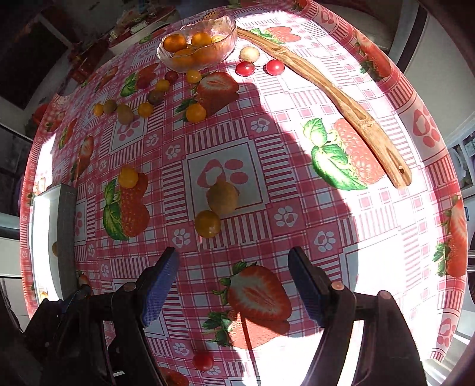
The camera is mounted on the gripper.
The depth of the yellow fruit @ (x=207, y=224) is 14.6 centimeters.
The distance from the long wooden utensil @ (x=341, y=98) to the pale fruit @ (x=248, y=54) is 12.8 centimeters.
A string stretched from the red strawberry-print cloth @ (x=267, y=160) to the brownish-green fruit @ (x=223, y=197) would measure 5.5 centimeters.
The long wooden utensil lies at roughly 14.8 centimeters from the camera.
